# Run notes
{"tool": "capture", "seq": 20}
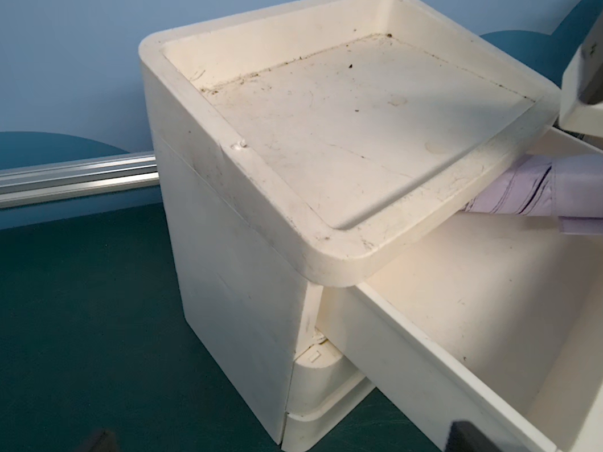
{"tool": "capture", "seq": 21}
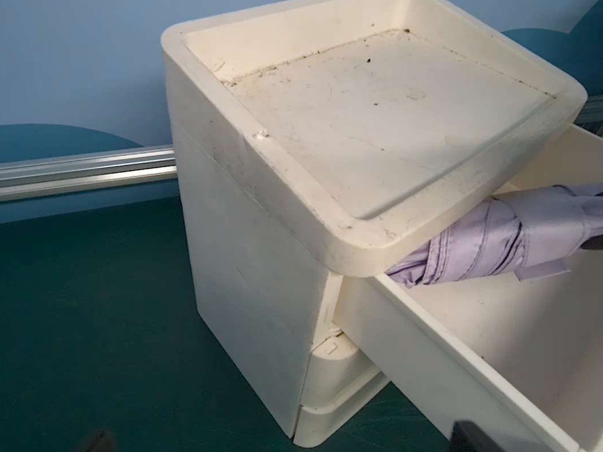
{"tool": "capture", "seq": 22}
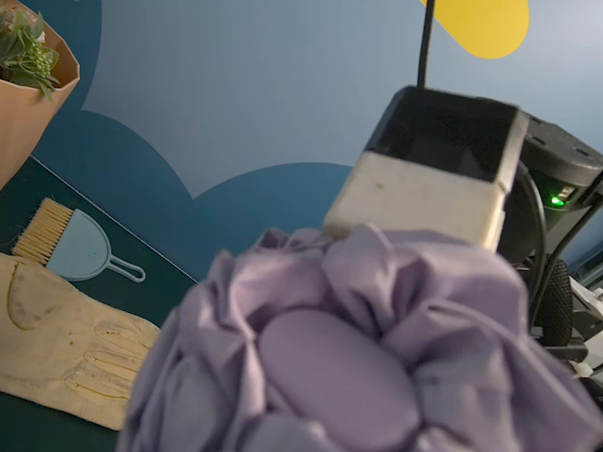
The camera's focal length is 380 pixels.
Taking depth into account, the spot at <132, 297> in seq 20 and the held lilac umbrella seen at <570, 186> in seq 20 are 411 mm apart.
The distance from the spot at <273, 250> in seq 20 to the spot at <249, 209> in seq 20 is 24 mm.
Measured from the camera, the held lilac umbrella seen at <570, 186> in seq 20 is 242 mm away.
